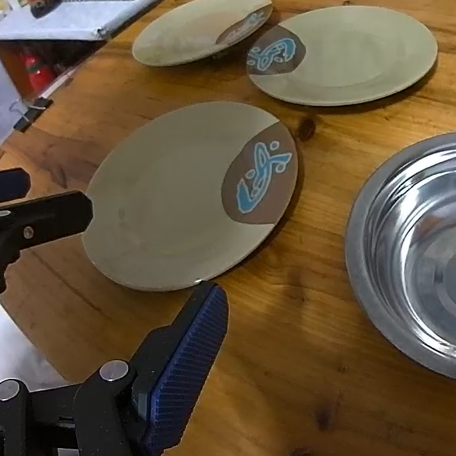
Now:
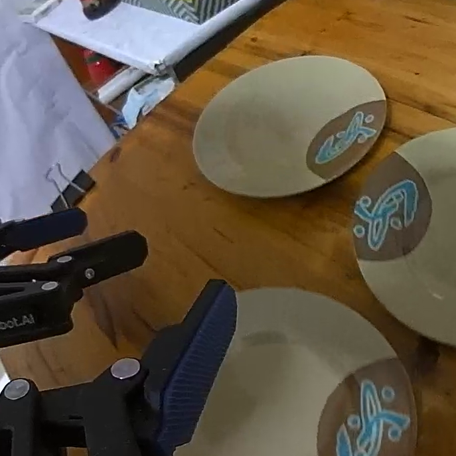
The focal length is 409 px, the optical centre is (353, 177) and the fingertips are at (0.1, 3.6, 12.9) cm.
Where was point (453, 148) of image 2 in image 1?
[322, 18]
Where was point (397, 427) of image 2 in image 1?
[282, 163]
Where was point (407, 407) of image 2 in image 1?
[289, 148]
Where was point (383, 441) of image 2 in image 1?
[273, 175]
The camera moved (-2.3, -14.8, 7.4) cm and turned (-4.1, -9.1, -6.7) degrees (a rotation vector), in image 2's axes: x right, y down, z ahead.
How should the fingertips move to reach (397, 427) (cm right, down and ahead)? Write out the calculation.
Match in image 1: (282, 163)
Lens distortion: too large to triangulate
Depth by eye ≈ 16.9 cm
Right of the camera ≈ 2.1 cm
Down from the camera ≈ 12.1 cm
From the fingertips = (right, down, depth) - fingertips = (2.1, 12.1, 16.9) - (0.1, 3.6, 12.9) = (2.0, 8.5, 4.0) cm
Would the fingertips close on that exact spot? no
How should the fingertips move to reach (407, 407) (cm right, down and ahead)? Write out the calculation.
Match in image 1: (289, 148)
Lens distortion: too large to triangulate
Depth by eye ≈ 17.4 cm
Right of the camera ≈ 2.7 cm
Down from the camera ≈ 11.1 cm
From the fingertips = (right, down, depth) - fingertips = (2.7, 11.1, 17.4) - (0.1, 3.6, 12.9) = (2.6, 7.5, 4.5) cm
Would the fingertips close on that exact spot? no
